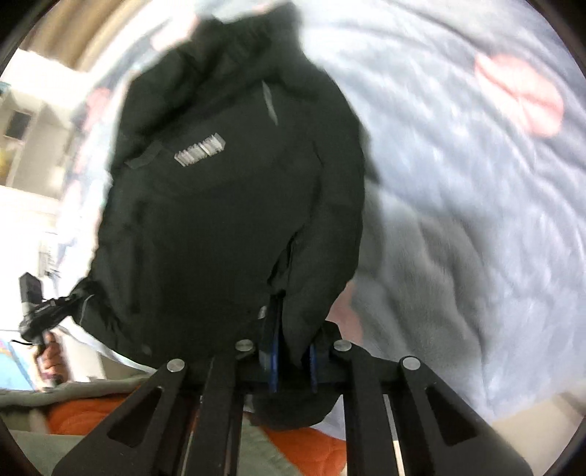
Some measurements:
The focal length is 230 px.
In this photo, of the grey blanket at pixel [458, 183] and the surface at [130, 257], the more distant one is the surface at [130, 257].
The range from the camera to the surface at [317, 367] is 0.07 m.
The distance of the grey blanket at pixel [458, 183] from the surface at [352, 312] is about 0.14 m.
